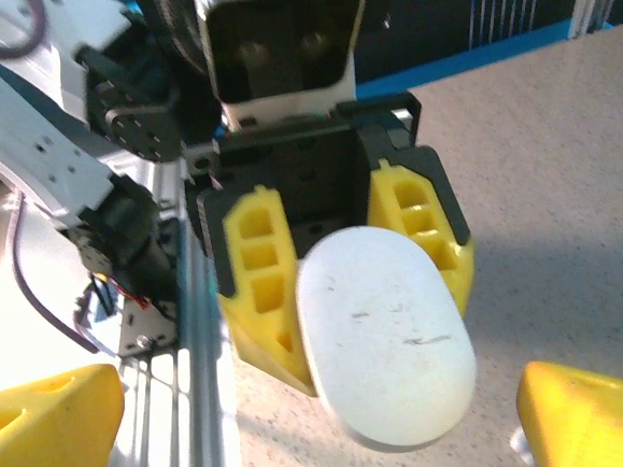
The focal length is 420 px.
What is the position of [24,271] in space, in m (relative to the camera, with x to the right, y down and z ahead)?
(-0.410, 0.055, 0.596)

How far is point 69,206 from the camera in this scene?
0.379 m

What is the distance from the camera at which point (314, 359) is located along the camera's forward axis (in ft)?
0.336

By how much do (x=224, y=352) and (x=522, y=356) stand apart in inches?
11.37

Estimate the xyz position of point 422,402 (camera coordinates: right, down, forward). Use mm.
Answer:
(25, 39, 96)

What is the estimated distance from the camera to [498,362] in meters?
0.376

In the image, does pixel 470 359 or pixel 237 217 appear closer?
pixel 470 359

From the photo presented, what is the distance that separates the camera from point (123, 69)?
0.239 meters

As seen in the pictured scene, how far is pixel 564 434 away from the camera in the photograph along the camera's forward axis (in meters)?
0.077

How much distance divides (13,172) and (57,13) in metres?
0.177

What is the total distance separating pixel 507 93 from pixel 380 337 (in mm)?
632

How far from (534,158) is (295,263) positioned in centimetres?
49.9

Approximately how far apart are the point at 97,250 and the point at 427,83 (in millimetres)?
565

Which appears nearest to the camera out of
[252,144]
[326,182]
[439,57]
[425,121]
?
[252,144]

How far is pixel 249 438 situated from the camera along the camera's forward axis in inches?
14.94

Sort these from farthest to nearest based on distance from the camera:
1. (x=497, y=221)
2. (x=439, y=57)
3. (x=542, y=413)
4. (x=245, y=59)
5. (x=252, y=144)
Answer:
1. (x=439, y=57)
2. (x=497, y=221)
3. (x=252, y=144)
4. (x=245, y=59)
5. (x=542, y=413)

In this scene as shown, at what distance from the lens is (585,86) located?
595 millimetres

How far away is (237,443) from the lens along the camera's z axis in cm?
37.8

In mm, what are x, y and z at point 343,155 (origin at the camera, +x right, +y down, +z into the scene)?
(12, -30, 163)

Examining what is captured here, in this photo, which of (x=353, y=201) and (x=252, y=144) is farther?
(x=353, y=201)

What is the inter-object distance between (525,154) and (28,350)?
2.157ft

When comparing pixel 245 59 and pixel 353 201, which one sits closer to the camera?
pixel 245 59

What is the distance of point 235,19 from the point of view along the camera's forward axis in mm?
103
